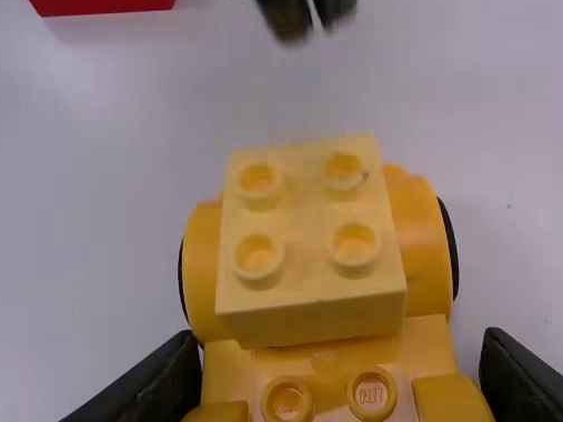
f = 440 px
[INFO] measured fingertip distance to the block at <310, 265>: 3.0 cm
